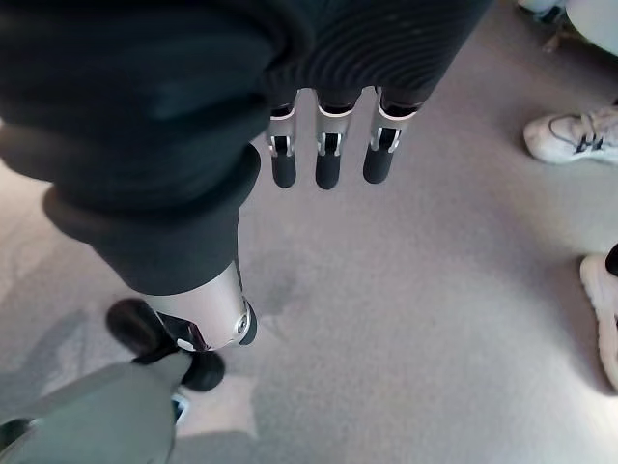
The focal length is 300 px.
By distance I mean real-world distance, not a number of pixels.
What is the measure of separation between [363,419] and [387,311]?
0.169 metres

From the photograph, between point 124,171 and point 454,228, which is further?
point 454,228

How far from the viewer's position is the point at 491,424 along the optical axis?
19.24 inches

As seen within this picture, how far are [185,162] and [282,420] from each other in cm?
47.7

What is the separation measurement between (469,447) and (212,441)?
0.394 meters

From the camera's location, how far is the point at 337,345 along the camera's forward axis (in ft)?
1.615

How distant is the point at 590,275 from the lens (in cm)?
56.1

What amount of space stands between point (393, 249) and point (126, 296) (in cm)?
44.9

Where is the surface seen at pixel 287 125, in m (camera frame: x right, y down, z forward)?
(-0.003, -0.058, 0.147)

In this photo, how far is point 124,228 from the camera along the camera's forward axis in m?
0.081

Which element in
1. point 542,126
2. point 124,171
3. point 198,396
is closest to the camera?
point 124,171

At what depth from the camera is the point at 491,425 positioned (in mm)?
488

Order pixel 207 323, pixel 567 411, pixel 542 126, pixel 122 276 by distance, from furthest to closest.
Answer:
pixel 542 126 → pixel 567 411 → pixel 207 323 → pixel 122 276

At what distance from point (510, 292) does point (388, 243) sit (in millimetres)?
237

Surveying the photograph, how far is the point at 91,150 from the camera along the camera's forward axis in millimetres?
64

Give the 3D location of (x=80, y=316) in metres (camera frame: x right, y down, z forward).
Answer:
(-0.321, 0.106, 0.463)

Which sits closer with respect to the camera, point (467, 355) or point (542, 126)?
point (467, 355)

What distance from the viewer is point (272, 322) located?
49.0 cm

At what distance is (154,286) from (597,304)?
761 millimetres

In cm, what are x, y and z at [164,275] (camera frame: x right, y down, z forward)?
(-4.4, 1.0, 10.5)

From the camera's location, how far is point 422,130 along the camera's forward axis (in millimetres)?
615

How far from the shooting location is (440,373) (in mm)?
500
